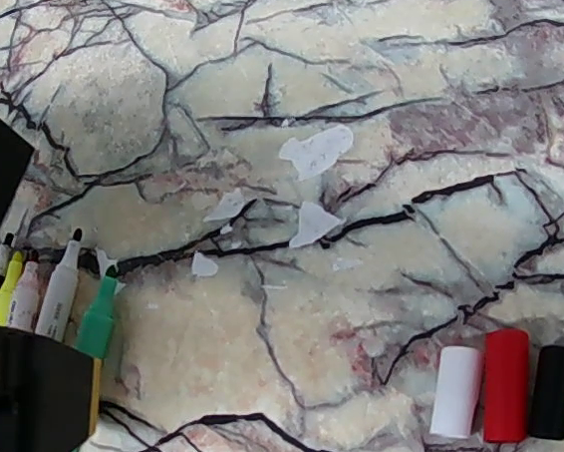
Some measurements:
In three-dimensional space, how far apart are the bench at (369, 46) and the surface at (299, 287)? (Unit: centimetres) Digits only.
12.1
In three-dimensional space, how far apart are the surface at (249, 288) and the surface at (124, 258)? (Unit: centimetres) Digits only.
7.7
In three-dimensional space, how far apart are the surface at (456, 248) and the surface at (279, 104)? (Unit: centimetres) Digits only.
11.8
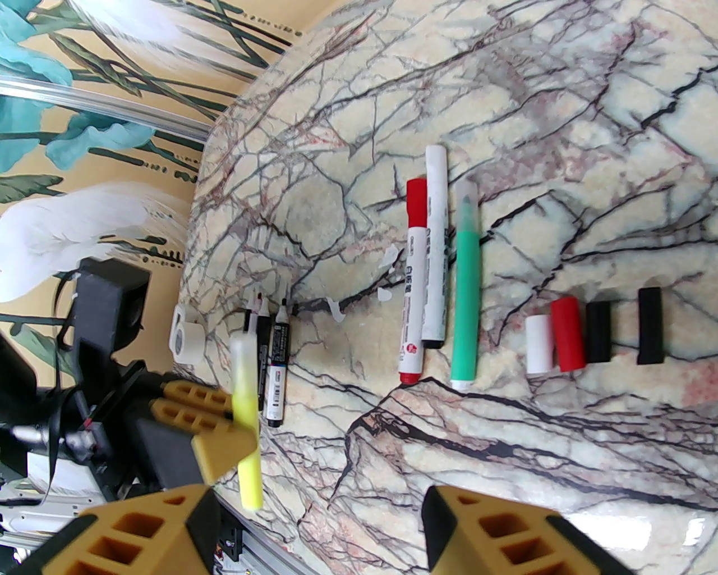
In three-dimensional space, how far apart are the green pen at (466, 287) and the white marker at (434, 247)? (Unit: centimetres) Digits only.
3.7
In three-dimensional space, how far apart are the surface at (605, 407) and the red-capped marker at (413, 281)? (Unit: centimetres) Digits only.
15.1
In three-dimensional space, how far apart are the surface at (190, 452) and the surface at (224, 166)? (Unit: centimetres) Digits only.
55.9
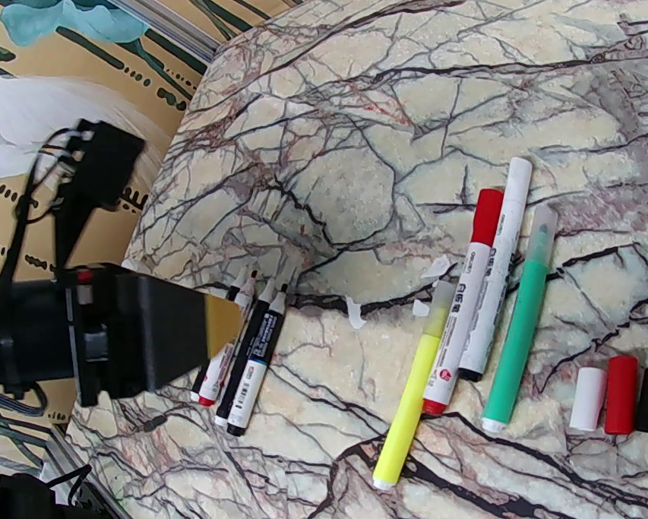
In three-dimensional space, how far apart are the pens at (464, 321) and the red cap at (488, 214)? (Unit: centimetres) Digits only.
7.0
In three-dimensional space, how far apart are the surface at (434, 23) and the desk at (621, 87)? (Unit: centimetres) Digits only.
21.5
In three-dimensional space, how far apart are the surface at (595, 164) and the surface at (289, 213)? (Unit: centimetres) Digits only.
28.2
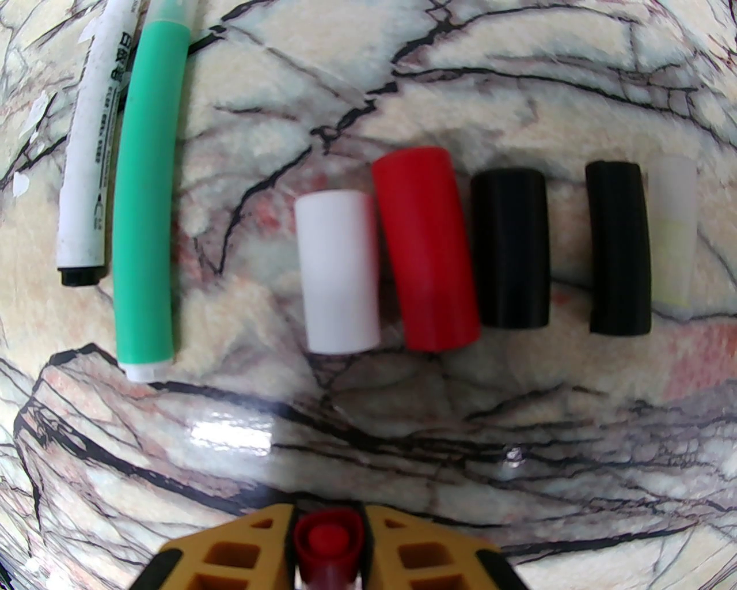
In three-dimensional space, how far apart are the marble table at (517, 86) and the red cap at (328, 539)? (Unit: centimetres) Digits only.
11.4
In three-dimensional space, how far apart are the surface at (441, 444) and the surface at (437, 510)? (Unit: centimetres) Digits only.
2.1
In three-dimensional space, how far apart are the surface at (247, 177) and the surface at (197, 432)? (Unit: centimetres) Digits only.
6.9
